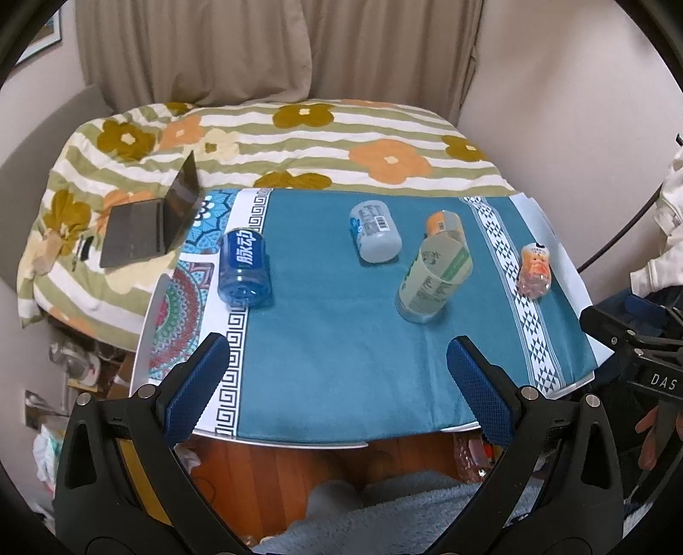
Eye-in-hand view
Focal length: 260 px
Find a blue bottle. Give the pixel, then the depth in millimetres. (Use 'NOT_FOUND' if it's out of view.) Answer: (244, 269), 292 millimetres
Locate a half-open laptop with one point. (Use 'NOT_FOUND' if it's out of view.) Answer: (150, 226)
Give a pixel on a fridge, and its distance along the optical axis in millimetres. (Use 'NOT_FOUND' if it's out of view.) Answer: NOT_FOUND
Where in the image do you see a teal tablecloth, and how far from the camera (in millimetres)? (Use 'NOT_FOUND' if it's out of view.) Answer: (342, 363), 295 millimetres
